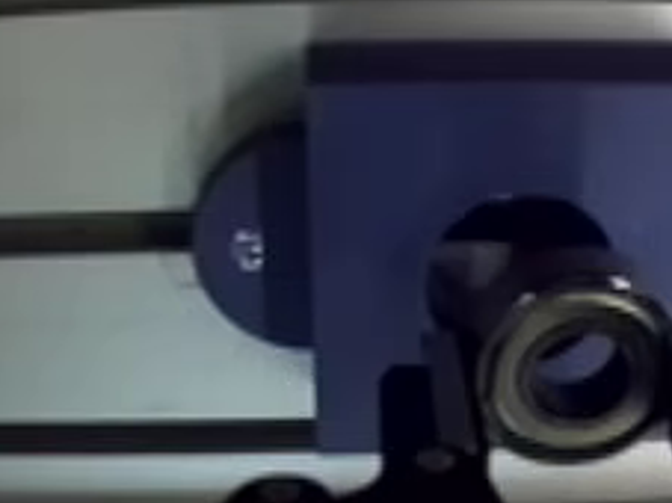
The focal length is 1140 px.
<question>Depth estimate for pixel column 105, row 4, please. In centimetres, please.</question>
<answer>20.5</answer>
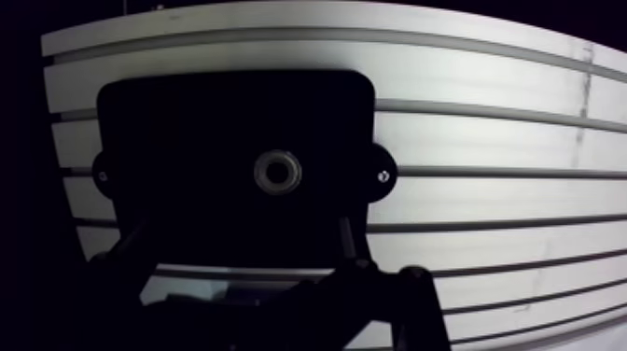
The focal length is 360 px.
<question>Depth estimate for pixel column 479, row 130, please. In centimetres, please.</question>
<answer>25.4</answer>
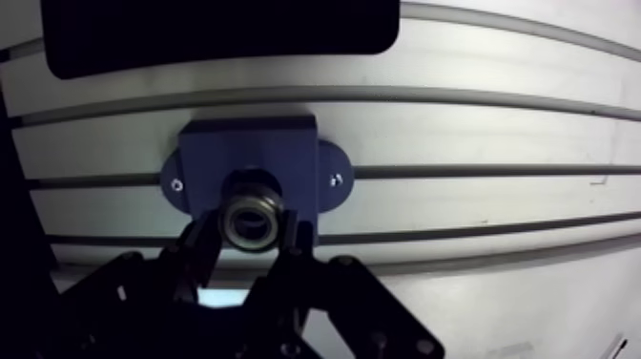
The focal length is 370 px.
<question>Depth estimate for pixel column 400, row 288, please. In centimetres, please.</question>
<answer>26.3</answer>
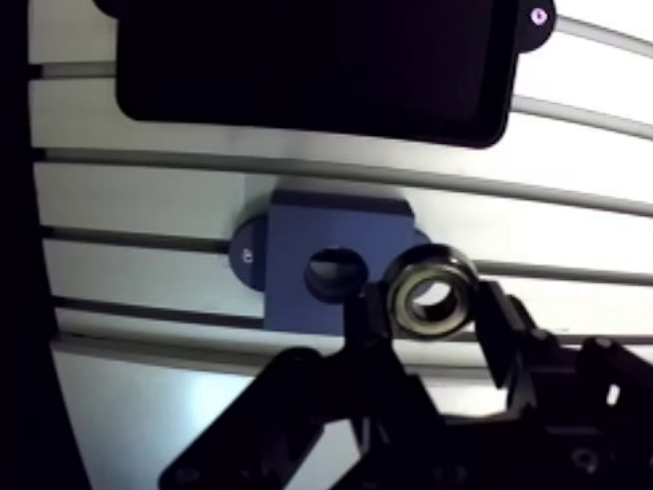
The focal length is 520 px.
<question>Depth estimate for pixel column 192, row 139, please. In centimetres, please.</question>
<answer>26.7</answer>
